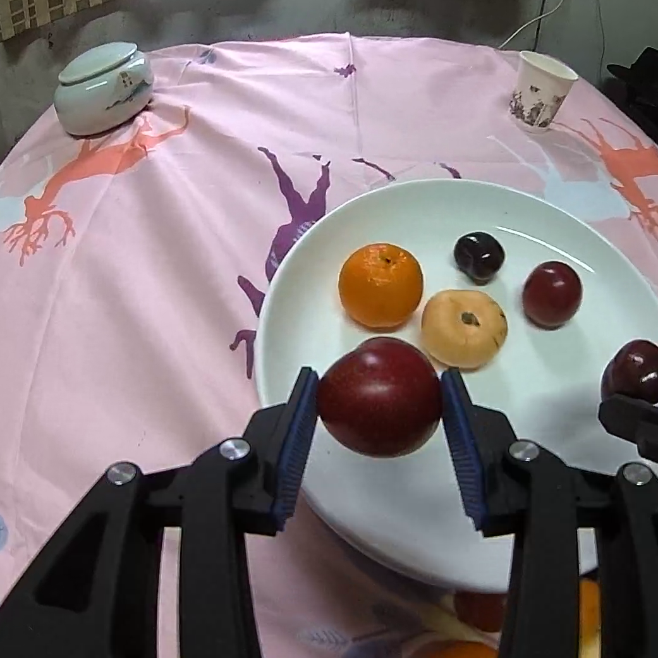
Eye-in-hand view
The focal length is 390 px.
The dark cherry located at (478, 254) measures 32 mm across.
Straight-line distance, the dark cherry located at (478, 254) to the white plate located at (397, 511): 156 mm.
